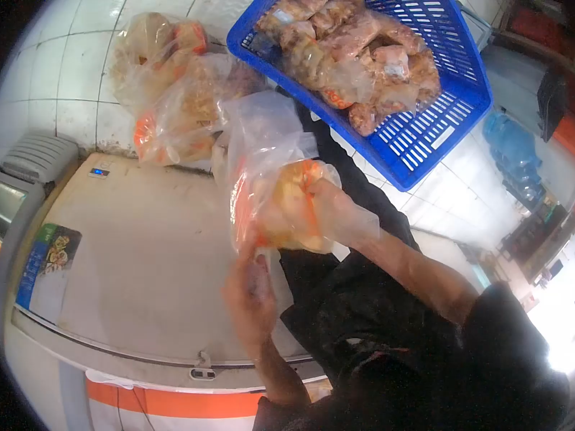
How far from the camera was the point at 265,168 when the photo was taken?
13.32 inches

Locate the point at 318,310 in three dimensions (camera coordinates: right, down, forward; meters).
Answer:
(0.065, 0.211, 0.456)

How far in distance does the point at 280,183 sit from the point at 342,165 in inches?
14.14

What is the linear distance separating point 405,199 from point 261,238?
1457 mm

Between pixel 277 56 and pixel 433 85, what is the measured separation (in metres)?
0.578

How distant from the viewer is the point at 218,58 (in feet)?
1.591

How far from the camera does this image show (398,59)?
552mm

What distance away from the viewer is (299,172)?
35.3 centimetres

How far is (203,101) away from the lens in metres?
0.533

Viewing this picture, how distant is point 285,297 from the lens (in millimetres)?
580

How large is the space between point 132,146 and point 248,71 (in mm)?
631

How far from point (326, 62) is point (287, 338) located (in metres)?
0.814

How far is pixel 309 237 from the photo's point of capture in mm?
319

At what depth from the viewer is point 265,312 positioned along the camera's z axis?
26.8 cm

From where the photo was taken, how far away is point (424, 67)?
22.05 inches

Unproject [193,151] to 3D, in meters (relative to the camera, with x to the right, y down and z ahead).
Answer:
(-0.376, -0.249, 0.790)

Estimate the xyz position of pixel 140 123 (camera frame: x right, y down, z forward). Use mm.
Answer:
(-516, -311, 587)
